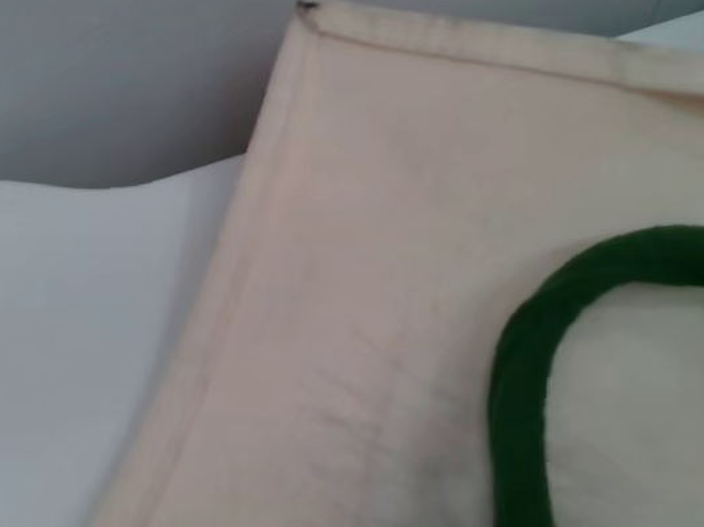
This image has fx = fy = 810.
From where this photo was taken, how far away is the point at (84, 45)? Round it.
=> Roughly 0.28 metres from the viewpoint.
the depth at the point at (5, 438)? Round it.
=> I'd say 0.23 metres.
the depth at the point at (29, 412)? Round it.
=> Roughly 0.24 metres from the viewpoint.
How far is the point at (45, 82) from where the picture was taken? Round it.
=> 0.28 metres, roughly.
